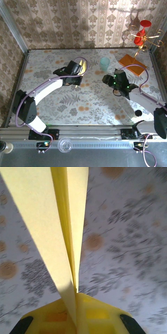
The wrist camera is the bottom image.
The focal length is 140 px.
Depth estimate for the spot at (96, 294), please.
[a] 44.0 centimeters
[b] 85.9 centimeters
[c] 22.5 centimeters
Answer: c
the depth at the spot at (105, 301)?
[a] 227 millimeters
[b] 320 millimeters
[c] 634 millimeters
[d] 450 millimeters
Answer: a
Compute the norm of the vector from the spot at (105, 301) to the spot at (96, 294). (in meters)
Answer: 0.019 meters
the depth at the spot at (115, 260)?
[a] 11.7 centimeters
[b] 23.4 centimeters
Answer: b
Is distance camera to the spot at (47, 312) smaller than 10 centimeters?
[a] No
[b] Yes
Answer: b
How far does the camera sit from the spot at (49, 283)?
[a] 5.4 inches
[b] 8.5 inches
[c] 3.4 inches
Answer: b
